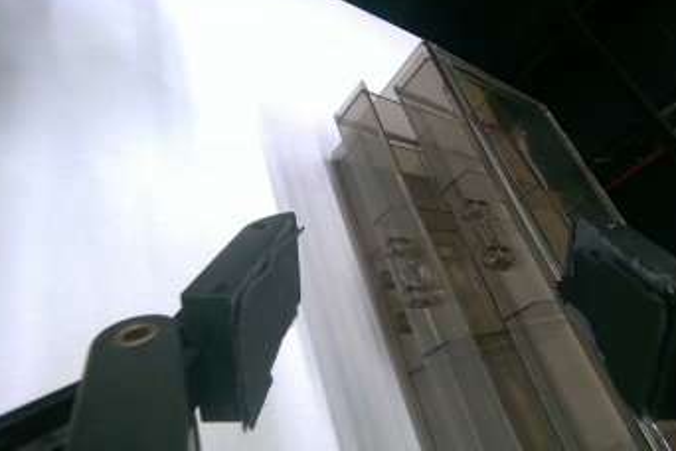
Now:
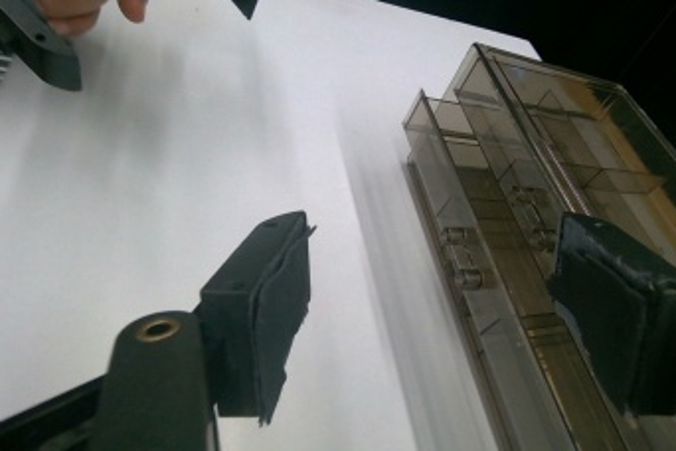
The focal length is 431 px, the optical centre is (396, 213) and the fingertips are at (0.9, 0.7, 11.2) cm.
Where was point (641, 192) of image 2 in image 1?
[559, 212]
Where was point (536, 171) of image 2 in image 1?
[490, 185]
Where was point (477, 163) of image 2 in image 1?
[411, 169]
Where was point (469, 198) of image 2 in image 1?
[417, 208]
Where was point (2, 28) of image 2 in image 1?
out of view
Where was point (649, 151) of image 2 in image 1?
[565, 172]
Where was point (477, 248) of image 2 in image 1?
[424, 262]
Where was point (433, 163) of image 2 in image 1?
[368, 164]
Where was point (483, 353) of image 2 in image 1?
[418, 372]
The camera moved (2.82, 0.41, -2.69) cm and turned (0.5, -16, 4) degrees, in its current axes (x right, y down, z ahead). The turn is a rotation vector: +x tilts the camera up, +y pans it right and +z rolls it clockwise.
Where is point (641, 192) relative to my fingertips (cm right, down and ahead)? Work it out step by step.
Match in image 1: (559, 212)
Lens distortion: small
With the camera's turn undone = (559, 212) rotated by (-0.5, 16, -4) degrees = (717, 198)
Disparity in x = 717 - 641 = 76 px
Pixels from centre = 717 - 396 = 321 px
Depth = (focal length × move right - pixels from centre × move ahead) / disparity = (431 × 2.82 - 321 × (-2.69)) / 76 = (1215.42 - (-863.49)) / 76 = 2078.91 / 76 = 27.4 cm
Right of the camera = (x - centre x) × depth / focal length = (641 - 396) × 27.4 / 431 = 15.6 cm
Down from the camera = (y - centre y) × depth / focal length = (192 - 213) × 27.4 / 431 = -1.3 cm
From the fingertips = (right, down, depth) - fingertips = (15.6, -1.3, 27.4) - (0.9, 0.7, 11.2) = (14.7, -2.0, 16.2) cm
Would the fingertips close on that exact spot? no
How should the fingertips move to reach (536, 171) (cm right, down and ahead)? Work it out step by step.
Match in image 1: (490, 185)
Lens distortion: small
With the camera's turn undone = (490, 185) rotated by (-0.5, 16, -4) degrees = (625, 174)
Disparity in x = 625 - 536 = 89 px
Pixels from centre = 625 - 396 = 229 px
Depth = (focal length × move right - pixels from centre × move ahead) / disparity = (431 × 2.82 - 229 × (-2.69)) / 89 = (1215.42 - (-616.01)) / 89 = 1831.43 / 89 = 20.6 cm
Right of the camera = (x - centre x) × depth / focal length = (536 - 396) × 20.6 / 431 = 6.7 cm
Down from the camera = (y - centre y) × depth / focal length = (171 - 213) × 20.6 / 431 = -2.0 cm
From the fingertips = (right, down, depth) - fingertips = (6.7, -2.0, 20.6) - (0.9, 0.7, 11.2) = (5.8, -2.7, 9.4) cm
Would the fingertips close on that exact spot? no
